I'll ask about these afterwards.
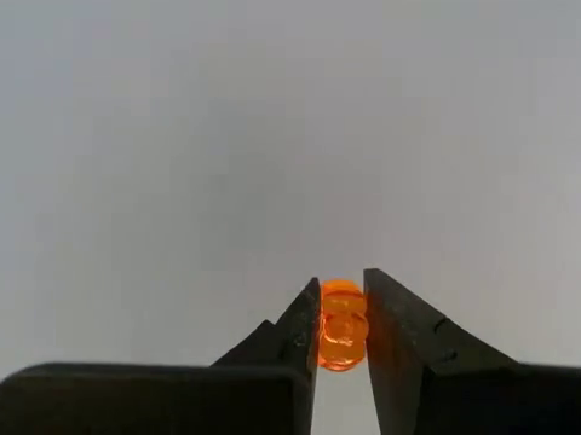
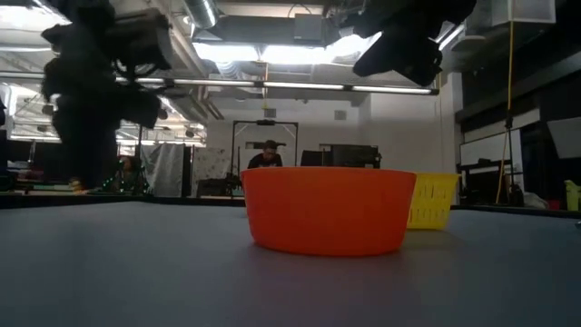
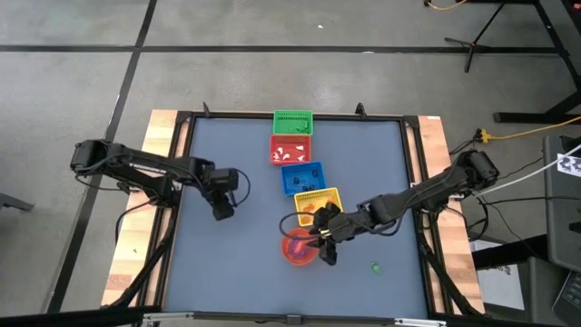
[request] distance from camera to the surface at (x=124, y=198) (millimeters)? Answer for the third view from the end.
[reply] 125
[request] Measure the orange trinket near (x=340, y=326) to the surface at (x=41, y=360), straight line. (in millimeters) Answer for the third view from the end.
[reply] 108
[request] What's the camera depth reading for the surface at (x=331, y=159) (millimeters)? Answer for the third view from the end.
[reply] 134
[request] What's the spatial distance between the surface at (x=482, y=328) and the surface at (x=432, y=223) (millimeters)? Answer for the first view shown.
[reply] 54
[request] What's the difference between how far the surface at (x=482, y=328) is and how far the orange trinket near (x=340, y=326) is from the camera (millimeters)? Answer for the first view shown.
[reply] 68
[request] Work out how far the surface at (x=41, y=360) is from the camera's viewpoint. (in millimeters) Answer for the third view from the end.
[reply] 133
